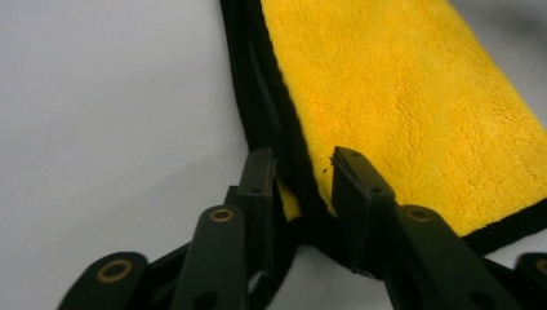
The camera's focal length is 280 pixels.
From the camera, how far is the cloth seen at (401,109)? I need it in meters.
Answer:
0.139
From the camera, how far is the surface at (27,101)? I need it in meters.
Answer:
0.130
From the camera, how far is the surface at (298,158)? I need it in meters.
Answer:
0.112
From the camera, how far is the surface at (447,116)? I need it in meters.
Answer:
0.142
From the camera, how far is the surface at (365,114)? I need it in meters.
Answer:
0.133
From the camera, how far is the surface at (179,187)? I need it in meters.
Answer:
0.123
